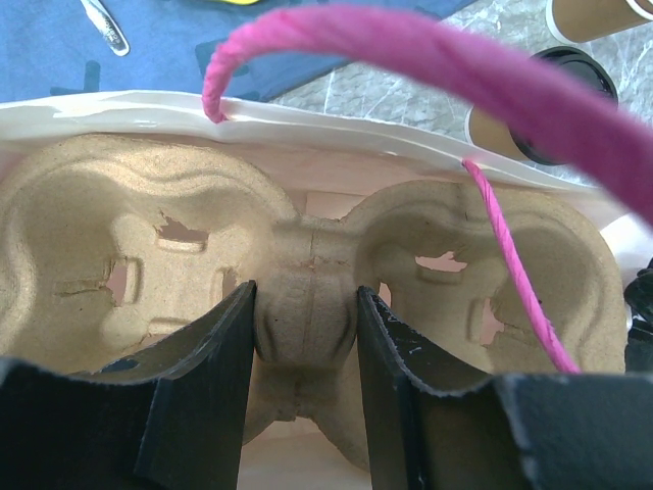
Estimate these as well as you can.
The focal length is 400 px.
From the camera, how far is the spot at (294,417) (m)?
0.14 metres.
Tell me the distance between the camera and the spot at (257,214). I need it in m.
0.14 metres.
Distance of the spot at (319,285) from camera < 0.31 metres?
Yes.
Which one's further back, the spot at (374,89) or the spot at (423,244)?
The spot at (374,89).
